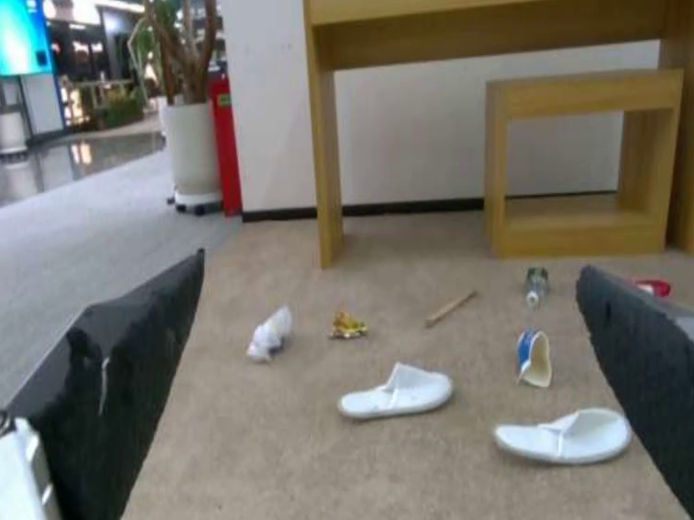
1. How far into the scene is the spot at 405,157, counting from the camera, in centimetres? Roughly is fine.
213 centimetres
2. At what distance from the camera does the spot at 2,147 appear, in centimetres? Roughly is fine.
592 centimetres
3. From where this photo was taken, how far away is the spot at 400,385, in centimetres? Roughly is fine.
96 centimetres
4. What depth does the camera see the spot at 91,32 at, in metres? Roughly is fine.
6.76 metres
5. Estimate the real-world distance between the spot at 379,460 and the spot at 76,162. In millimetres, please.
5080 millimetres
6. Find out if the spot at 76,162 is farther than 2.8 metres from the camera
yes
